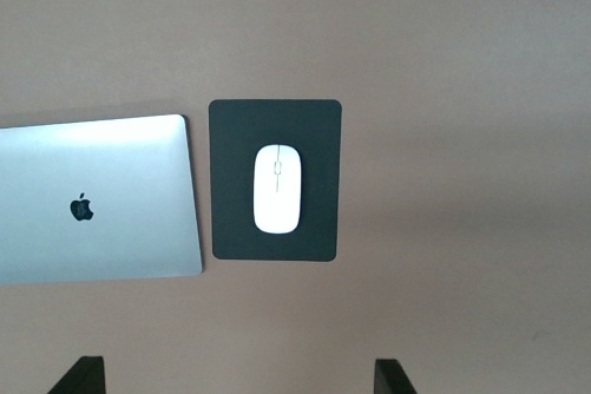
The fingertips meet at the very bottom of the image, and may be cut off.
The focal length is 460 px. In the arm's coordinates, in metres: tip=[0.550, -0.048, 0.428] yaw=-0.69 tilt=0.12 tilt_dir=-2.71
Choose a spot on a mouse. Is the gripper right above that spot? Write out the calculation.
Mouse: pixel (277, 189)
Where the gripper would land: (277, 194)
Offset right in the image ≈ 0.001 m
Offset up in the image ≈ 0.006 m
Image right, in the arm's axes = (cos(yaw), sin(yaw)) = (cos(-0.69), sin(-0.69)) = (0.771, -0.637)
Image up, in the arm's axes = (-sin(yaw), cos(yaw)) = (0.637, 0.771)
Move = offset right × image right + offset up × image up = 0.001 × (0.771, -0.637) + 0.006 × (0.637, 0.771) = (0.005, 0.004) m
Target = tip + move = (0.550, -0.048) + (0.005, 0.004) = (0.555, -0.044) m
Distance to move = √(0.005² + 0.004²) = 0.006 m
Lined up (within 0.02 m)? 0.006 < 0.02, so yes
